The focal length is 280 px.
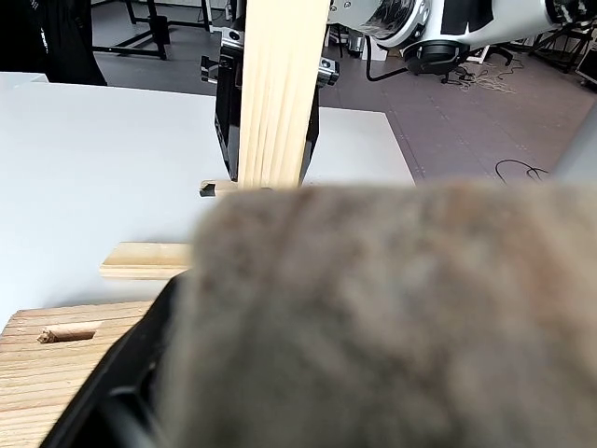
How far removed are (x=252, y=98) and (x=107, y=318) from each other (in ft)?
0.65

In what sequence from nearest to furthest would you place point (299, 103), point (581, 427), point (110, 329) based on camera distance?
point (581, 427), point (299, 103), point (110, 329)

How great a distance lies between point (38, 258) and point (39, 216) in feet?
0.21

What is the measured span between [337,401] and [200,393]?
0.03 m

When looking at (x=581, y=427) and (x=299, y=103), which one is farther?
(x=299, y=103)

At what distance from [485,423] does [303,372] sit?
4.2 centimetres

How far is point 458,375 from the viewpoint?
2.78 inches

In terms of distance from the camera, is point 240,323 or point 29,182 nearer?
point 240,323

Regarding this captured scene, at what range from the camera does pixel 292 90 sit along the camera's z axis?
12.7 cm

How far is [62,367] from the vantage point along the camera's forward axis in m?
0.19

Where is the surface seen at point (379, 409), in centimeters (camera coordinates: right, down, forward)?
(1.7, 3.8, 6.4)

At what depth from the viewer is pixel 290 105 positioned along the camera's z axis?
0.13m

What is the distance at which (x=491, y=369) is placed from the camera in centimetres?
7.2

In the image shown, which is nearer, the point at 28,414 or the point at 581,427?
the point at 581,427

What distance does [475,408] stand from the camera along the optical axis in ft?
0.21

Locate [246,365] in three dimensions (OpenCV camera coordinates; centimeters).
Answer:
(-1.5, 3.0, 6.9)

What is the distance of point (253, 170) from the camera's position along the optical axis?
15.1 cm

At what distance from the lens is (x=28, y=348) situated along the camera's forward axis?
0.627 feet

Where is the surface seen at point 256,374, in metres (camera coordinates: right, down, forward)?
(-0.012, 0.032, 0.068)

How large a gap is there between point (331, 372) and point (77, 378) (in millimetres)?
200

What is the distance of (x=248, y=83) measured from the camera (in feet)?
0.42

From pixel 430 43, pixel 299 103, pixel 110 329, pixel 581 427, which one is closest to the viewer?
pixel 581 427

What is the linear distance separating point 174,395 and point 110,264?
0.750 feet
